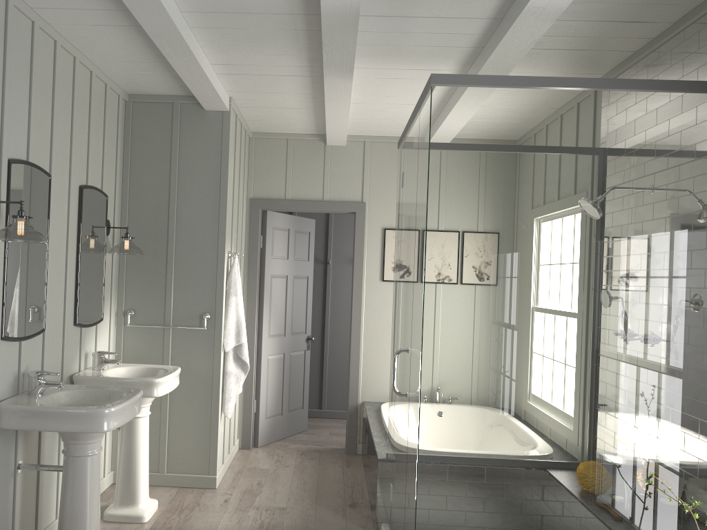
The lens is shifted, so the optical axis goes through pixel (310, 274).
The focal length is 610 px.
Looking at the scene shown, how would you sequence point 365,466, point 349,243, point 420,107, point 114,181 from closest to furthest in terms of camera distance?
point 420,107, point 114,181, point 365,466, point 349,243

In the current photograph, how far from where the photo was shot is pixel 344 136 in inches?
197

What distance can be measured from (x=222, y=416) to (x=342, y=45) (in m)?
2.78

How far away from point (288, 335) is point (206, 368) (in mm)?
1496

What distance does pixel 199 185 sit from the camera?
171 inches

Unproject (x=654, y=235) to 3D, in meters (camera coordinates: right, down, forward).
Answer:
(1.36, -0.15, 2.41)

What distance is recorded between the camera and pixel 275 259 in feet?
18.1

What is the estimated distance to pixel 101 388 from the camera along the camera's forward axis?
3255 millimetres

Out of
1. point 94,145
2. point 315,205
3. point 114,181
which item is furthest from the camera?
point 315,205

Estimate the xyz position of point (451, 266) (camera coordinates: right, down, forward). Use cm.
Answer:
(56, -3, 244)

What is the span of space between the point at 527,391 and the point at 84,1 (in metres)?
2.64

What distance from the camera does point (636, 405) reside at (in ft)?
7.91

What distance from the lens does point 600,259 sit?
242cm

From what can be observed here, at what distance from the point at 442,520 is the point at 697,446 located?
3.42 feet

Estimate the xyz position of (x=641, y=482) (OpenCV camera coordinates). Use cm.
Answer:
(131, 82, 241)

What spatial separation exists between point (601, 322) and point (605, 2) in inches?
55.5

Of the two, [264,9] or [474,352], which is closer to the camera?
[474,352]

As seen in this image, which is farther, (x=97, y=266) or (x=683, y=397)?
(x=97, y=266)

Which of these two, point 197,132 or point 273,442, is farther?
point 273,442

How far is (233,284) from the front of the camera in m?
4.43

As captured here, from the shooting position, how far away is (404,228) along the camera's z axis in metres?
3.20

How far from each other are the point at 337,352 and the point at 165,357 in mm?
2665

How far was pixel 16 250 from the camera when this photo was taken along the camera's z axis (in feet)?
9.52
